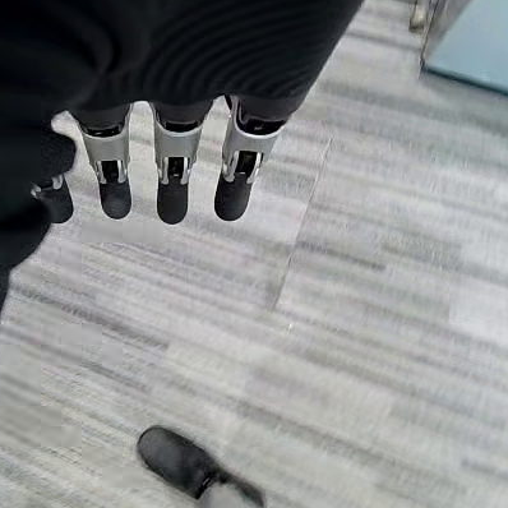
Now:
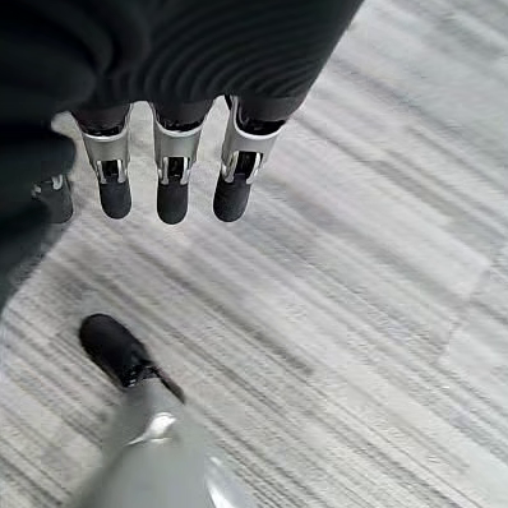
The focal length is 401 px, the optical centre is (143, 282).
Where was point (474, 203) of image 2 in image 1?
[282, 156]
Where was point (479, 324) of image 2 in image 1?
[309, 262]
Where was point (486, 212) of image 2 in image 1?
[296, 160]
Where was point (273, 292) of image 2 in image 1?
[121, 284]
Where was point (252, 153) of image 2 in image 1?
on the gripper
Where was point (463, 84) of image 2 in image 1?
hidden
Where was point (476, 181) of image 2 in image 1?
[281, 136]
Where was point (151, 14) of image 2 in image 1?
on the gripper
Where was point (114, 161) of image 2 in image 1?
on the gripper
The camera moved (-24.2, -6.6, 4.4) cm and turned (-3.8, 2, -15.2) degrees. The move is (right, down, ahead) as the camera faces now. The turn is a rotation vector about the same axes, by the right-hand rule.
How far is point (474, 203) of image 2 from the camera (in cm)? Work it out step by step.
Match in image 1: (282, 156)
Lens distortion: small
Without the rotation = (282, 156) rotated by (3.8, -2, 15.2) degrees = (301, 168)
Parallax in x = 301 - 474 = -173 px
Pixels from centre = 301 - 143 = 158 px
Depth = (focal length * move right - pixels from centre * move ahead) / parallax = (401 * (-24.2) - 158 * 4.4) / (-173) = (-9704.2 - 695.2) / (-173) = -10399.4 / (-173) = 60.1 cm
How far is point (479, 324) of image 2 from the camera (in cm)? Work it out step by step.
Match in image 1: (309, 262)
Lens distortion: small
Without the rotation = (309, 262) rotated by (3.8, -2, 15.2) degrees = (296, 278)
Parallax in x = 296 - 479 = -183 px
Pixels from centre = 296 - 143 = 153 px
Depth = (focal length * move right - pixels from centre * move ahead) / parallax = (401 * (-24.2) - 153 * 4.4) / (-183) = (-9704.2 - 673.2) / (-183) = -10377.4 / (-183) = 56.7 cm
